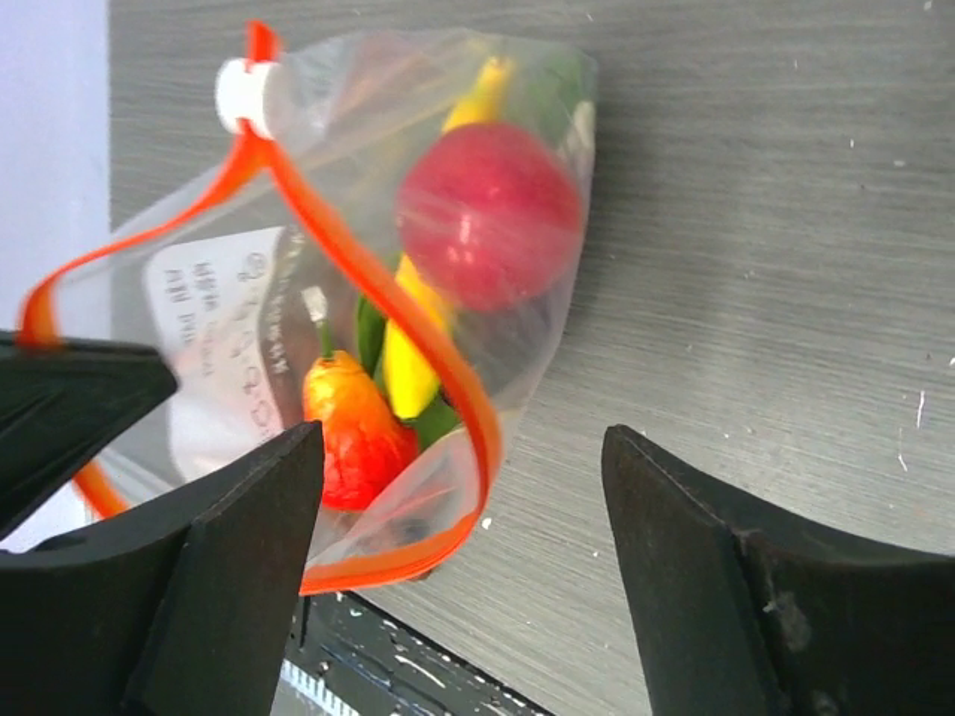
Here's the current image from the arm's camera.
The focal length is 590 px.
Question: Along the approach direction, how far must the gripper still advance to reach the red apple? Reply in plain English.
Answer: Something like 11.0cm.

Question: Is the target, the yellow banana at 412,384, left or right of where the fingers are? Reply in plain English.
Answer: Hmm, left.

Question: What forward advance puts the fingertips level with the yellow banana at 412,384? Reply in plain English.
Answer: 7.9cm ahead.

